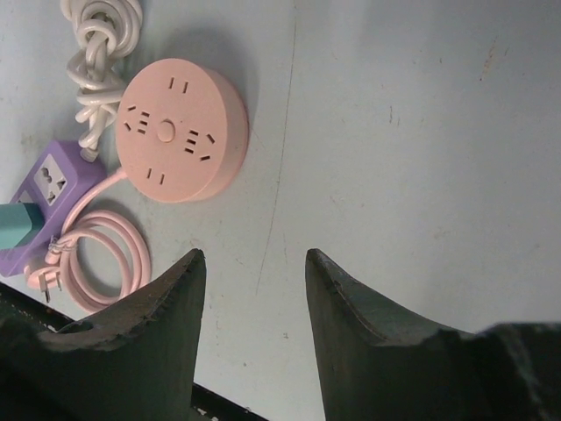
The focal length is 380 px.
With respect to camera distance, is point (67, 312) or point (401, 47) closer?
point (401, 47)

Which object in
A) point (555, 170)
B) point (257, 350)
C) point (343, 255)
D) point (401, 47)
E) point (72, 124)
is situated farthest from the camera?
point (72, 124)

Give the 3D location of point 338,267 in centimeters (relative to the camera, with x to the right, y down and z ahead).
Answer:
(1.8, 1.8, 12.0)

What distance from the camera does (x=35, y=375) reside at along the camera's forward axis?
0.140ft

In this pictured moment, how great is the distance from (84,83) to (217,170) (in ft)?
0.402

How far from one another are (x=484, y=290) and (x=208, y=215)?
0.189m

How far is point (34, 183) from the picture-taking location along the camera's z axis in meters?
0.322

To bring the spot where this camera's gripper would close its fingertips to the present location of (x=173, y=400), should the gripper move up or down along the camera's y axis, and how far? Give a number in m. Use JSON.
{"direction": "down", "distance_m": 0.031}

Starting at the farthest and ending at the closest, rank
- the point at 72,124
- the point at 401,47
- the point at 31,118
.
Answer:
the point at 31,118 > the point at 72,124 > the point at 401,47

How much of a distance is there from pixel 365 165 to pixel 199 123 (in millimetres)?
112

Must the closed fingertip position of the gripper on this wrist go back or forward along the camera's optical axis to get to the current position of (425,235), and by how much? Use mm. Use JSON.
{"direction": "forward", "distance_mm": 80}

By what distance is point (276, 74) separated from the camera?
0.256 m

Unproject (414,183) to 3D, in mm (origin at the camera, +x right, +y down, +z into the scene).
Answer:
(79, -16, 229)

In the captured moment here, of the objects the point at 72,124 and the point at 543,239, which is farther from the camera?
the point at 72,124

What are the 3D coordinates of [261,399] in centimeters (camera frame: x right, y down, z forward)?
(-1.5, 14.4, 28.5)

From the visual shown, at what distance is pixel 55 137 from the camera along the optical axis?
0.349 metres

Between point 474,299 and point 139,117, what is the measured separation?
0.249 m

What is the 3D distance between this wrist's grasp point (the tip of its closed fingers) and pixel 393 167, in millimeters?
123

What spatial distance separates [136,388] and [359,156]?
0.653 feet

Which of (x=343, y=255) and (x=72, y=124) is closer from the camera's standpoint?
(x=343, y=255)

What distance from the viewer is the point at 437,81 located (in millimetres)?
219

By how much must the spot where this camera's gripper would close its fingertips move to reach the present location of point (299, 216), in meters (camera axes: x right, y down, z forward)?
(0.023, -0.014, 0.110)

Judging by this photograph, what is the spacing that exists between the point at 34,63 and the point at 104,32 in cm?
14.3

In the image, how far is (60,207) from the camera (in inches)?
12.41

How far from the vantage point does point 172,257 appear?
0.306 m

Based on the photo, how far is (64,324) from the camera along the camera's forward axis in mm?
374

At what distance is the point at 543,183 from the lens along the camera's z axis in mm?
204
